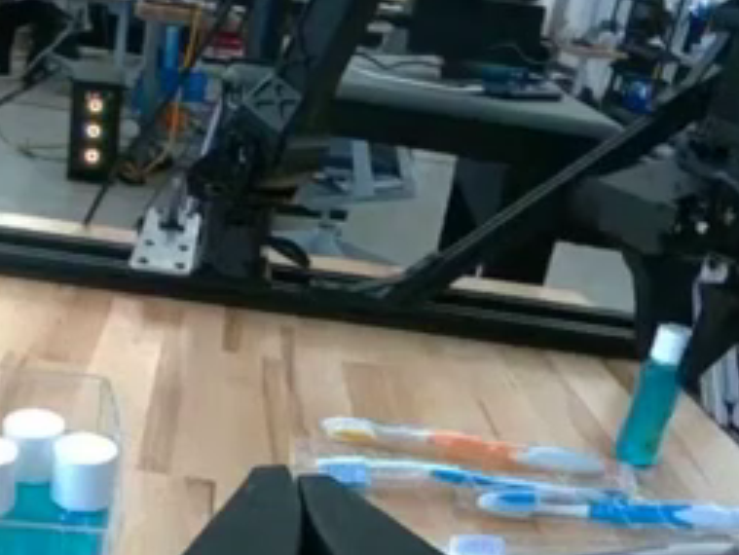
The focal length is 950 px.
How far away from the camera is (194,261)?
0.645 metres

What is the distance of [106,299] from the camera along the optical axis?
565 mm

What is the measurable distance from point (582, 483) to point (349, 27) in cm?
32.4

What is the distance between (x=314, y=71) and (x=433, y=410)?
0.811 feet

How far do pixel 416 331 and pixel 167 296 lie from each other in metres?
0.164

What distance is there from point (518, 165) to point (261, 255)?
0.458 metres

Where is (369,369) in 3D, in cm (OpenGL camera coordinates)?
(-0.2, -5.4, -55.7)

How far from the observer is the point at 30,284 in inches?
22.25

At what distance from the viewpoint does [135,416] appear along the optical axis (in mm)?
450

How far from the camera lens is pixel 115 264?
2.022 ft

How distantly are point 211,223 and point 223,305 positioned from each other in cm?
7.8

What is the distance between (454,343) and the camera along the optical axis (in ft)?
2.030

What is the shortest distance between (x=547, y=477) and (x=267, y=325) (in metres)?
0.191

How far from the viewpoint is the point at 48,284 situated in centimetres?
57.3

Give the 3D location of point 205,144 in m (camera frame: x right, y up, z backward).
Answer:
(-0.115, 0.092, -0.656)

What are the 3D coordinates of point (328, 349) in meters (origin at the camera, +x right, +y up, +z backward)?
(-0.026, -0.043, -0.570)

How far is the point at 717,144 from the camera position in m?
0.546

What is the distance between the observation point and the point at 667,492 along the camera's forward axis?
0.511 m
